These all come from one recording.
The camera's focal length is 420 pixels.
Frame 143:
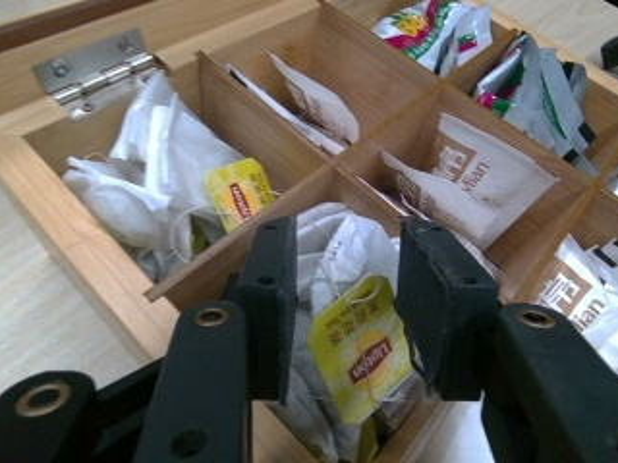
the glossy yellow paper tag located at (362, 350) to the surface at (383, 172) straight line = 8 centimeters.
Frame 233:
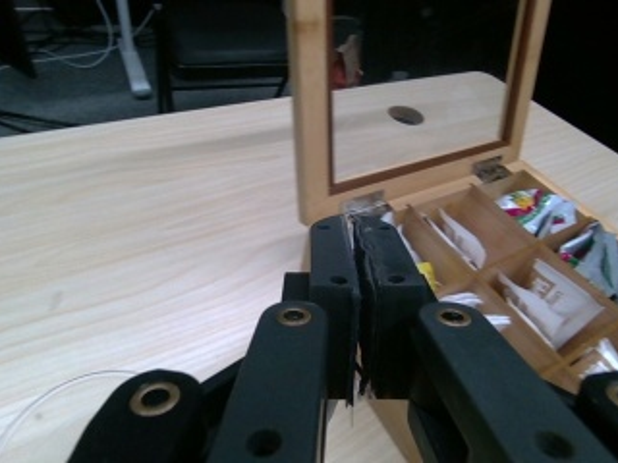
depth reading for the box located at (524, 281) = 31 centimeters.
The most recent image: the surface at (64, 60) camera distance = 182 centimeters.
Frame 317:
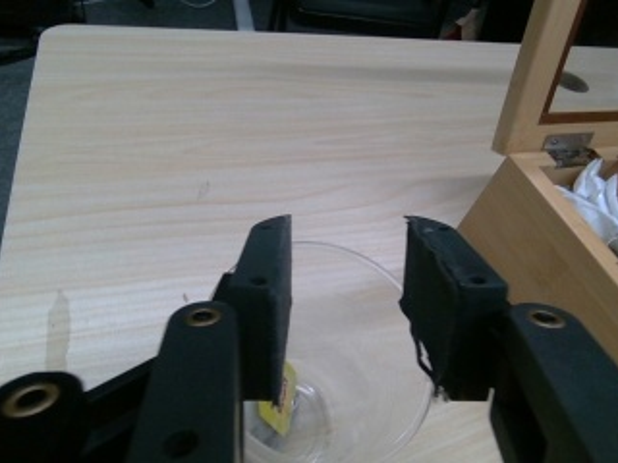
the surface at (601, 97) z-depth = 26 centimeters.
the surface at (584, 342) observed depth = 6 centimeters.
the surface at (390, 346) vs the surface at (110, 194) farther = The surface at (110, 194).
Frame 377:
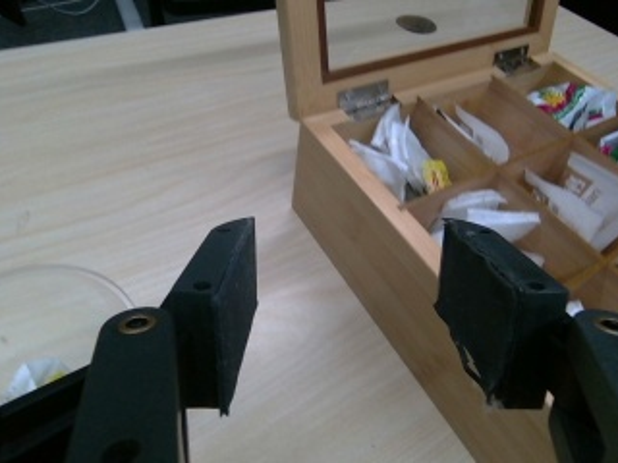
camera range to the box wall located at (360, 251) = 23 centimeters.
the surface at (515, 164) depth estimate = 24 centimeters.
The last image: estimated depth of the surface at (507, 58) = 30 centimeters.
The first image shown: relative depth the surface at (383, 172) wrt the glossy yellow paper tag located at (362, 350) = 6 centimeters.
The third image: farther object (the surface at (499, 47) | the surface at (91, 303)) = The surface at (499, 47).
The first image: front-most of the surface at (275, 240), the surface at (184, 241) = The surface at (275, 240).
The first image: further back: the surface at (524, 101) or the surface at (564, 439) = The surface at (524, 101).
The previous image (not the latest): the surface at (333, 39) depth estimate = 45 centimeters.
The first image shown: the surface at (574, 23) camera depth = 38 centimeters.
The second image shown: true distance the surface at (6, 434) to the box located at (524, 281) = 35 centimeters.
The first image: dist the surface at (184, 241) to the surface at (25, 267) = 10 centimeters.
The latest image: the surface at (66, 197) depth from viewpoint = 29 centimeters.
